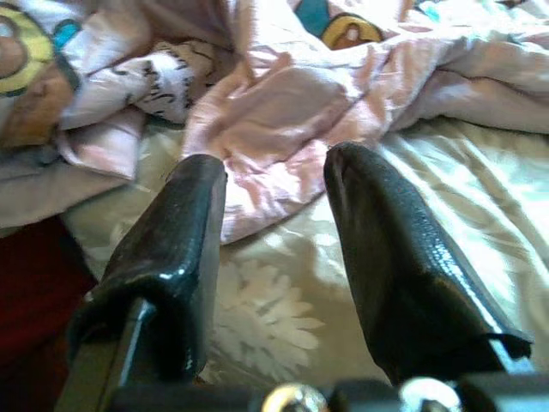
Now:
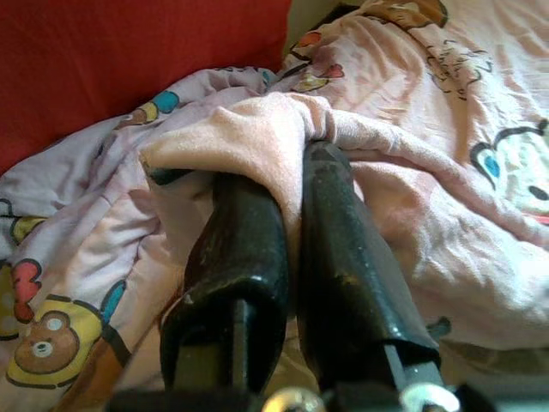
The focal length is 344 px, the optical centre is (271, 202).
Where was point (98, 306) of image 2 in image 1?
[50, 30]
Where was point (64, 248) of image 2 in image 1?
out of view
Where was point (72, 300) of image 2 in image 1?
[22, 13]
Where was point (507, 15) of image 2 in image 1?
out of view
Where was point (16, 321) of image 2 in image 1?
out of view
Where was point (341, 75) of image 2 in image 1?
out of view
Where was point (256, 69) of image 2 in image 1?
out of view
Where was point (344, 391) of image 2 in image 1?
on the gripper
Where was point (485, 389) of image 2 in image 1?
on the gripper
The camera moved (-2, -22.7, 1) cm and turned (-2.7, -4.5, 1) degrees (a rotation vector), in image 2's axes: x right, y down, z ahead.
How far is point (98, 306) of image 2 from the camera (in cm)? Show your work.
Match in image 1: (50, 30)
Lens distortion: small
Without the rotation = (50, 30) rotated by (2.7, 4.5, -1) degrees = (79, 21)
Shift in y = 21 - 306 = -285 px
Pixels from centre = 21 - 202 = -181 px
Depth = (focal length · move down - pixels from centre · move ahead) / shift = (344 · (-22.7) - (-181) · 1) / (-285) = (-7808.8 - (-181)) / (-285) = -7627.8 / (-285) = 26.8 cm
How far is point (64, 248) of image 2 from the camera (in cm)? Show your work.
Match in image 1: out of view, so can't triangulate
Depth ≈ 29.4 cm
